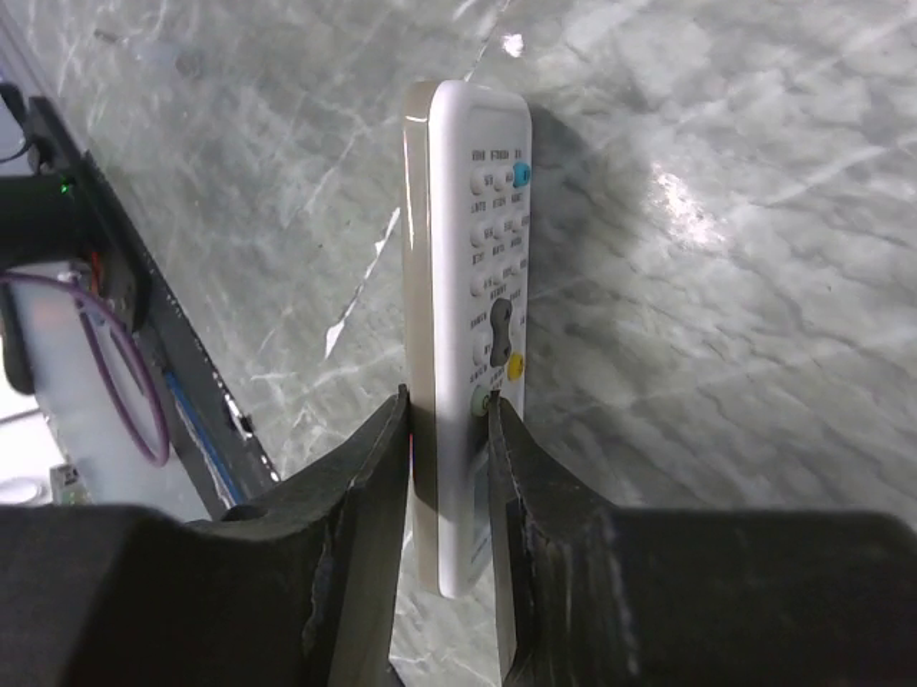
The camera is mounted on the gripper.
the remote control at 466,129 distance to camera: 11.4 centimetres
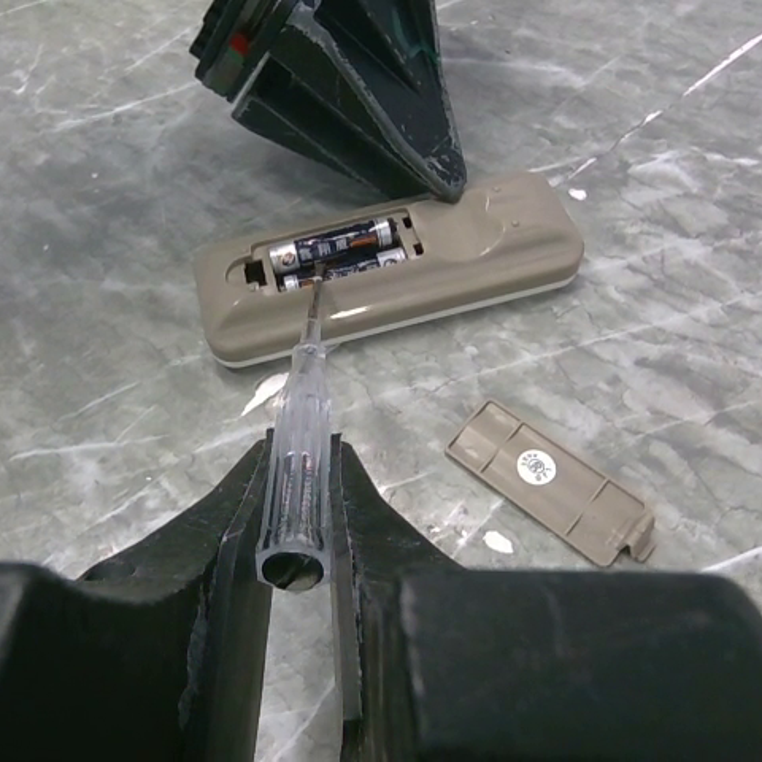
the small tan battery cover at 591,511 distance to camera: 17.5 centimetres
